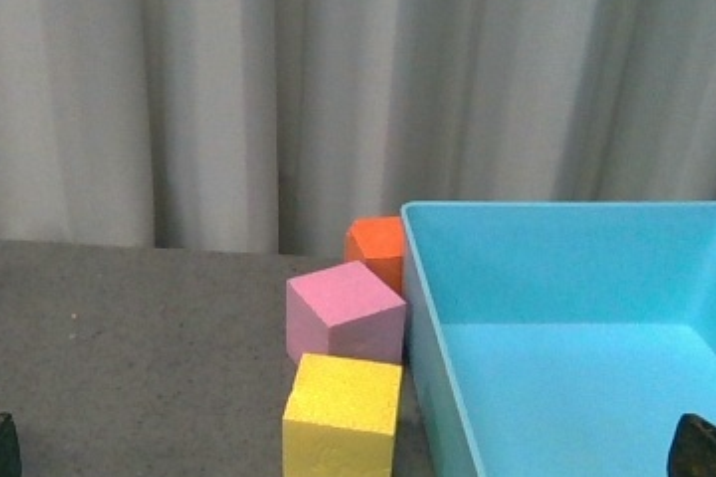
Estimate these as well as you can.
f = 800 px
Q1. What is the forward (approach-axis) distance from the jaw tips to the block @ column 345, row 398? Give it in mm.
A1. 262mm ahead.

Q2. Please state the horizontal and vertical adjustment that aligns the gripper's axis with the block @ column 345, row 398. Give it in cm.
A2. Go 3.5cm to the right and 21.5cm down.

